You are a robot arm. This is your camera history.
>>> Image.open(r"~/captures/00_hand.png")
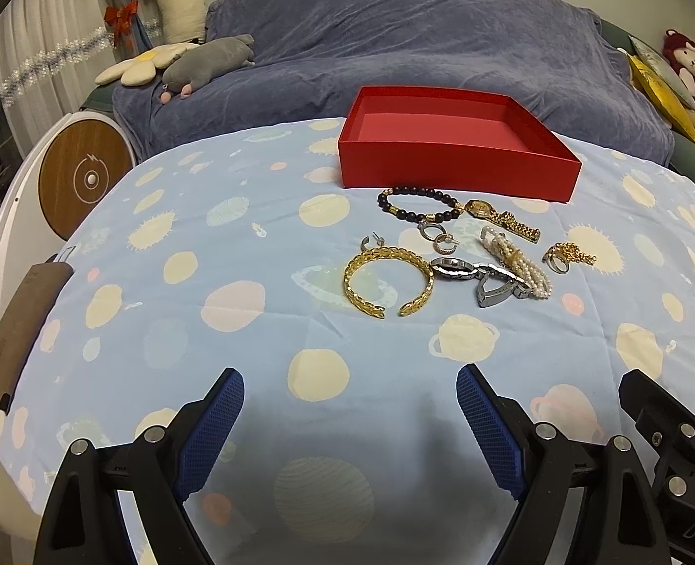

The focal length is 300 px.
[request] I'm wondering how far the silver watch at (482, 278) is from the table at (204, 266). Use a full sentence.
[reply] The straight-line distance between the table at (204, 266) and the silver watch at (482, 278) is 21.6 cm.
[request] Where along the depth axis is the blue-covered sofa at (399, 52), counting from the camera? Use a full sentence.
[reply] Looking through the camera, the blue-covered sofa at (399, 52) is about 88.8 cm away.
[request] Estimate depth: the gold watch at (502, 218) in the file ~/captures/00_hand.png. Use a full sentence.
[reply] The distance between the lens and the gold watch at (502, 218) in the file ~/captures/00_hand.png is 22.9 cm.
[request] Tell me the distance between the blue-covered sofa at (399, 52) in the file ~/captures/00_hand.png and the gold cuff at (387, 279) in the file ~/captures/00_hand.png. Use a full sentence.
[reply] The estimated distance from the gold cuff at (387, 279) in the file ~/captures/00_hand.png to the blue-covered sofa at (399, 52) in the file ~/captures/00_hand.png is 112.4 cm.
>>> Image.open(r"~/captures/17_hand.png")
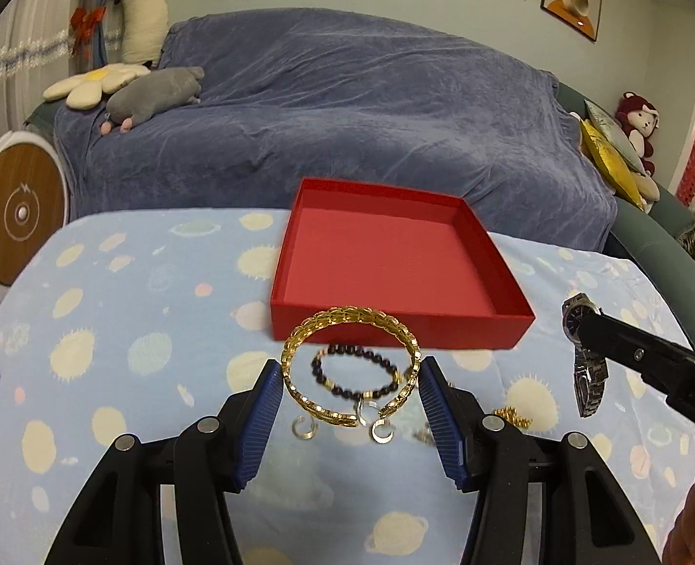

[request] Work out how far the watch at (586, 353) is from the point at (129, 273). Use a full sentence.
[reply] Going straight from the watch at (586, 353) to the point at (129, 273) covers 42.1 cm.
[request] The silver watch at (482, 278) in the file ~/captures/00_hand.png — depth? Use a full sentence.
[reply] Relative to the camera, the silver watch at (482, 278) in the file ~/captures/00_hand.png sits at a depth of 19.5 cm.
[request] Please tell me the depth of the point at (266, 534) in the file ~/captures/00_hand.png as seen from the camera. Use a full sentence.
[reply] The estimated depth of the point at (266, 534) in the file ~/captures/00_hand.png from the camera is 10.3 cm.
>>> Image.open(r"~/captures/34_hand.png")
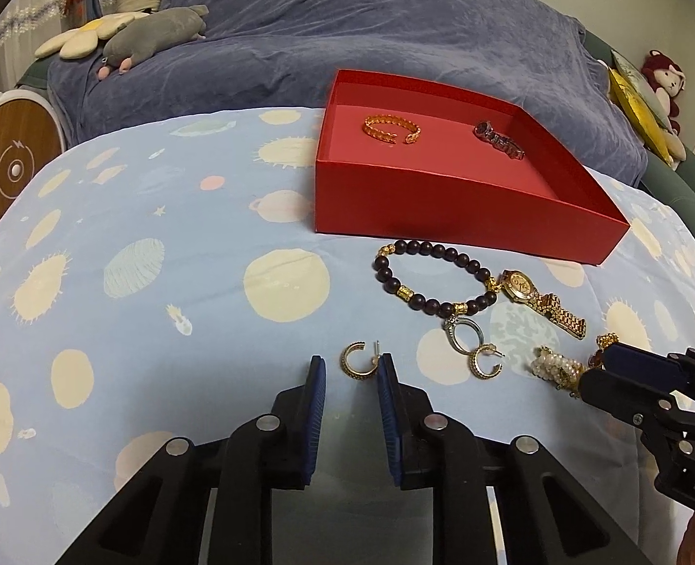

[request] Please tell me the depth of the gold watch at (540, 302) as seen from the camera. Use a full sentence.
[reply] In camera coordinates, the gold watch at (540, 302) has a depth of 16.2 cm.
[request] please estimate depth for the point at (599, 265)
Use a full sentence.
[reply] The point at (599, 265) lies at roughly 19.6 cm from the camera.
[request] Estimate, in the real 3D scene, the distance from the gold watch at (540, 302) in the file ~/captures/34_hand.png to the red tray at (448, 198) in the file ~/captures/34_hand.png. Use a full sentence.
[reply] The gold watch at (540, 302) in the file ~/captures/34_hand.png and the red tray at (448, 198) in the file ~/captures/34_hand.png sit about 8.9 cm from each other.
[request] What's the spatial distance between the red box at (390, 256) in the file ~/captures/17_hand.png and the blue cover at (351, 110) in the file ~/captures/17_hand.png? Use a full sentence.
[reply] The red box at (390, 256) in the file ~/captures/17_hand.png and the blue cover at (351, 110) in the file ~/captures/17_hand.png are 84.7 cm apart.
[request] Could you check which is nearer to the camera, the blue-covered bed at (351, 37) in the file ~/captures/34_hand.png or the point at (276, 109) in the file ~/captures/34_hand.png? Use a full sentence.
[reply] Comparing how far the blue-covered bed at (351, 37) in the file ~/captures/34_hand.png and the point at (276, 109) in the file ~/captures/34_hand.png are from the camera, the nearer is the point at (276, 109) in the file ~/captures/34_hand.png.
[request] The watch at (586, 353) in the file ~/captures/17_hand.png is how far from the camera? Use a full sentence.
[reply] The watch at (586, 353) in the file ~/captures/17_hand.png sits 11.5 cm from the camera.
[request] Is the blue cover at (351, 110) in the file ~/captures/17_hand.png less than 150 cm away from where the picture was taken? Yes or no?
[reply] Yes
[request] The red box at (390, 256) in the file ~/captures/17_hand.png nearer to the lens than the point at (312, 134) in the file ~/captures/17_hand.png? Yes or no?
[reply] Yes
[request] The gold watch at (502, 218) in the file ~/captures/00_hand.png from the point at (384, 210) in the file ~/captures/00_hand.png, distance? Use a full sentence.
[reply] The gold watch at (502, 218) in the file ~/captures/00_hand.png and the point at (384, 210) in the file ~/captures/00_hand.png are 10.3 cm apart.
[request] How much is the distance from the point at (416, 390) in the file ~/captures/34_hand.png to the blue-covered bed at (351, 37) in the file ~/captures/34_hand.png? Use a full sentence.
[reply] The 3D distance between the point at (416, 390) in the file ~/captures/34_hand.png and the blue-covered bed at (351, 37) in the file ~/captures/34_hand.png comes to 104.3 cm.
